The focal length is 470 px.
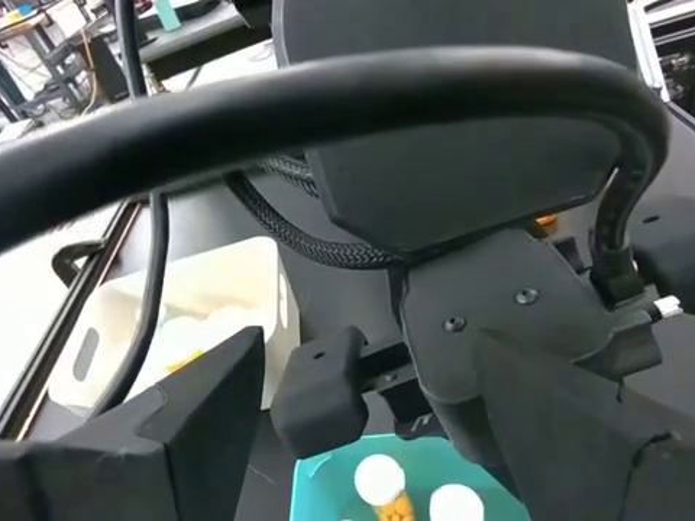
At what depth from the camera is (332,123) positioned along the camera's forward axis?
0.044m

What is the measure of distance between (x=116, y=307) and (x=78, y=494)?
46.3cm

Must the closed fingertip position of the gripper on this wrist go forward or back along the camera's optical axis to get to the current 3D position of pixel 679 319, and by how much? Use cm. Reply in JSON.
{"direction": "forward", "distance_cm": 25.3}

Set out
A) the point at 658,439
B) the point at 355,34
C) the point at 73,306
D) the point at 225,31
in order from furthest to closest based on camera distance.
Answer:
the point at 225,31 → the point at 73,306 → the point at 355,34 → the point at 658,439

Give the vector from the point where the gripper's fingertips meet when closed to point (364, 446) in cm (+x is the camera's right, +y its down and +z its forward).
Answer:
(0.4, 9.6, 18.1)

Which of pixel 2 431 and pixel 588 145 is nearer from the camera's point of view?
pixel 588 145

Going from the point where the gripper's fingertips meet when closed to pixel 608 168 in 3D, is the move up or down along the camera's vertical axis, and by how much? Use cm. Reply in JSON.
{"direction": "up", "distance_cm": 3.7}

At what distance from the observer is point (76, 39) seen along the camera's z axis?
11.560ft

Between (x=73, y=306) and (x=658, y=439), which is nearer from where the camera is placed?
(x=658, y=439)

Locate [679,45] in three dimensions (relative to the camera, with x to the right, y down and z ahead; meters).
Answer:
(0.441, -0.285, 0.636)

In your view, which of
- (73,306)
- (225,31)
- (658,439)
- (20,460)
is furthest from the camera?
(225,31)

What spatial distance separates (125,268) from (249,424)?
601mm

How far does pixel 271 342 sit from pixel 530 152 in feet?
0.945

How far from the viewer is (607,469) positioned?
64 millimetres

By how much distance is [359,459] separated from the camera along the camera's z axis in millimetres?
295

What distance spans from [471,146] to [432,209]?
14 millimetres

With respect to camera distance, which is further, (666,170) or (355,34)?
(666,170)

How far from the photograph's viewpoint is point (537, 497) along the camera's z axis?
0.268ft

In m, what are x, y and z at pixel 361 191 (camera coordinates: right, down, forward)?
(0.003, -0.014, 0.093)

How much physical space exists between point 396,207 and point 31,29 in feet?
14.481

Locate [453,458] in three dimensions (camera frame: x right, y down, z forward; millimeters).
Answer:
(64, 120, 284)

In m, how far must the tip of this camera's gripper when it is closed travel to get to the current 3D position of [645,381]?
0.311

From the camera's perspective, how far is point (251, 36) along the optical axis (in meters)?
0.893

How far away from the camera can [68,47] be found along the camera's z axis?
11.640 feet

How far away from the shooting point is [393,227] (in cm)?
9.6

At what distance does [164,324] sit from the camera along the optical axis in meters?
0.486
